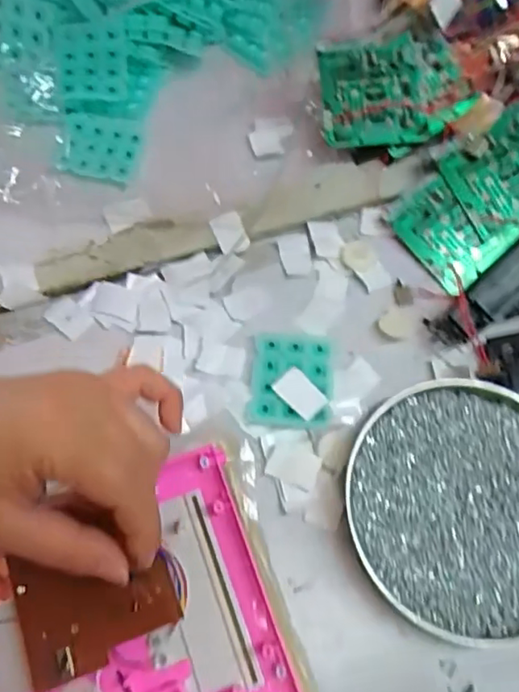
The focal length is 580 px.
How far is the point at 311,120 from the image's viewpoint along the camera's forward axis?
1.367ft

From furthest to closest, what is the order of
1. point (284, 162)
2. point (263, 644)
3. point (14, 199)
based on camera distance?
point (284, 162) > point (14, 199) > point (263, 644)

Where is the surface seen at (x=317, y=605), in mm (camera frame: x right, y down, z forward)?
(32, 142, 319)

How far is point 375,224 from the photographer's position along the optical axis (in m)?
0.410

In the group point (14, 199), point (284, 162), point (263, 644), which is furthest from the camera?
point (284, 162)

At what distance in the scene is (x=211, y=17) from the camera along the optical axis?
1.477ft

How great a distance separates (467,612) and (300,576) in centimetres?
8.8

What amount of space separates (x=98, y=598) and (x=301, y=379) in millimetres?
163

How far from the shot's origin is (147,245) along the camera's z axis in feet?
1.276

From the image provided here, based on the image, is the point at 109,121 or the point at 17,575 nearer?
the point at 17,575

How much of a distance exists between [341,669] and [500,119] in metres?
0.356

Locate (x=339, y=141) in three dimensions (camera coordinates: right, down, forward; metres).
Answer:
(0.054, -0.139, 0.395)

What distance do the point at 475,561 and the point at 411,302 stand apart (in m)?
0.164

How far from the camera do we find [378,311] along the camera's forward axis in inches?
15.06

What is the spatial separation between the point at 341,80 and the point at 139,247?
178 mm

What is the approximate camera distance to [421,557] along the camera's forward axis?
31.2 cm

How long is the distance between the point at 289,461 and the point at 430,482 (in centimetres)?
8.1

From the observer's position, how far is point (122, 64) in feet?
1.401

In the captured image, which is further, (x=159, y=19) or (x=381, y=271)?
(x=159, y=19)

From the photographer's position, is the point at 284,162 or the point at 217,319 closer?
the point at 217,319

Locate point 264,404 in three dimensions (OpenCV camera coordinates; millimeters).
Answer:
(3, 35, 351)

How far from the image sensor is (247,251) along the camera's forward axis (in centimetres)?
39.1

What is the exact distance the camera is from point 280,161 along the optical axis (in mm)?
416
